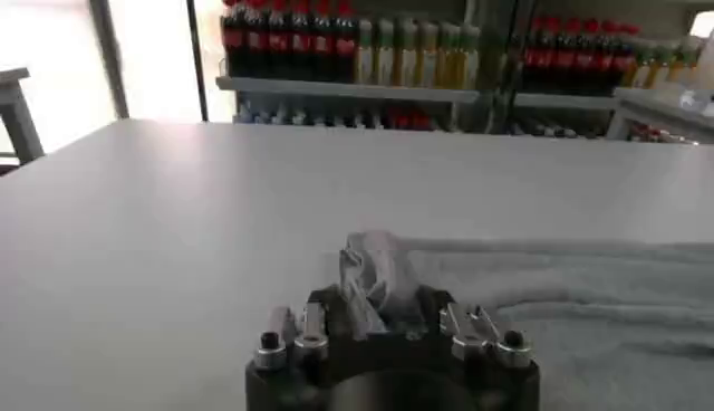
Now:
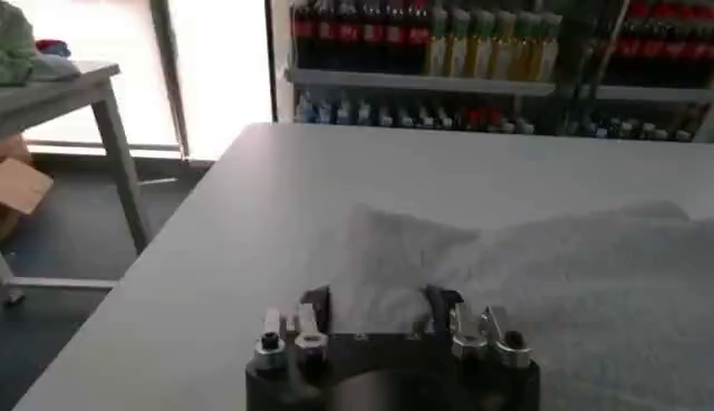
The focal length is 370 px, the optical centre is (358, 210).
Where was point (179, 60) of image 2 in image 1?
[122, 66]
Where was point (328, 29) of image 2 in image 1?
[257, 39]
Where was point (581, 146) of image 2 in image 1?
[439, 139]
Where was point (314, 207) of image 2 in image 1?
[131, 188]
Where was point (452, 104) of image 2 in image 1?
[386, 111]
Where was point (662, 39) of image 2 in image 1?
[572, 51]
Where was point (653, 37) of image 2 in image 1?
[564, 48]
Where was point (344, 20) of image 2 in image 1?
[272, 30]
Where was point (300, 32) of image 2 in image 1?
[230, 42]
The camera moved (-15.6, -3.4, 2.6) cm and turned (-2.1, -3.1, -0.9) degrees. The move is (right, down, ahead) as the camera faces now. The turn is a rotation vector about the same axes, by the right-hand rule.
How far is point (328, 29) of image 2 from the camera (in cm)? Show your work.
Match in image 1: (257, 39)
Lens distortion: small
With the camera's turn undone = (257, 39) rotated by (2.1, 3.1, 0.9) degrees = (279, 23)
Parallax in x = 279 − 328 = -49 px
Pixels from centre = 279 − 358 = -79 px
Depth = (focal length × move right − pixels from centre × move ahead) ÷ parallax = (370 × (-15.6) − (-79) × 2.6) ÷ (-49) = (-5772 − (-205.4)) ÷ (-49) = -5566.6 ÷ (-49) = 113.6 cm
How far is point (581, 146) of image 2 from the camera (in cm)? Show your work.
Match in image 1: (439, 139)
Lens distortion: small
With the camera's turn undone = (439, 139) rotated by (2.1, 3.1, 0.9) degrees = (462, 125)
Parallax in x = 462 − 581 = -119 px
Pixels from centre = 462 − 358 = 104 px
Depth = (focal length × move right − pixels from centre × move ahead) ÷ parallax = (370 × (-15.6) − 104 × 2.6) ÷ (-119) = (-5772 − 270.4) ÷ (-119) = -6042.4 ÷ (-119) = 50.8 cm
